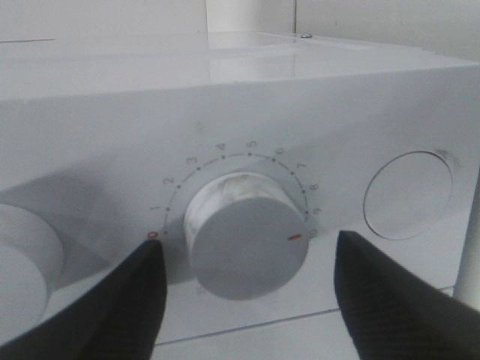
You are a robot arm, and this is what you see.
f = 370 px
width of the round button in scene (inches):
1.4
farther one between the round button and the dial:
round button
